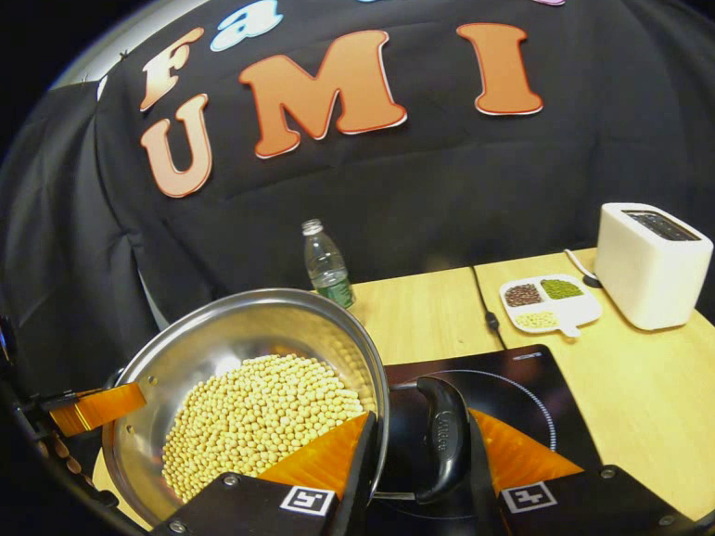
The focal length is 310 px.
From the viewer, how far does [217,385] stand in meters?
0.252

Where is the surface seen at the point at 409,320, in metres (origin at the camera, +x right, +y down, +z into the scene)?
(0.093, 0.108, 0.527)

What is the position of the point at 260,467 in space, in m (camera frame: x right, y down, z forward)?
(-0.081, 0.160, 0.162)

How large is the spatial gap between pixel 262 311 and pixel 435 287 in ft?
1.398

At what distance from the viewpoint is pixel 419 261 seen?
733 millimetres

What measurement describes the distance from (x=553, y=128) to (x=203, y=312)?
2.460 feet

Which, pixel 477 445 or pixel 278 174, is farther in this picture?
pixel 278 174

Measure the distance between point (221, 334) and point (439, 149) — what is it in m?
0.580

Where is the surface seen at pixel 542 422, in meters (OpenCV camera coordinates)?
(0.170, 0.169, 0.206)

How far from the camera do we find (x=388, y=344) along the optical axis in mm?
482

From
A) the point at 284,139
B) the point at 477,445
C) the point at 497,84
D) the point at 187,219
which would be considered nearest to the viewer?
the point at 477,445

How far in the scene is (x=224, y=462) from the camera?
168mm

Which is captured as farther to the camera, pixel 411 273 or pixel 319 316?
pixel 411 273

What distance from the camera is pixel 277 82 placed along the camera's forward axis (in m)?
0.556

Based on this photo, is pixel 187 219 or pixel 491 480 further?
pixel 187 219

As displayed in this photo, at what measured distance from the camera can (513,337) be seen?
15.37 inches

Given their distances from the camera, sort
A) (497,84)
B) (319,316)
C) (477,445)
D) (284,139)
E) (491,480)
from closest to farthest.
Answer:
(491,480) < (477,445) < (319,316) < (497,84) < (284,139)

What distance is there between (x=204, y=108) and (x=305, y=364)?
2.532 feet

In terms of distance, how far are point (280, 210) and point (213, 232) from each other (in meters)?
0.227

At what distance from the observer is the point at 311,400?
0.692 feet

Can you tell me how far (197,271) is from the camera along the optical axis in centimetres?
81.9

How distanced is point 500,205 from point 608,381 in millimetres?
503

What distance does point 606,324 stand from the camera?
1.061 ft
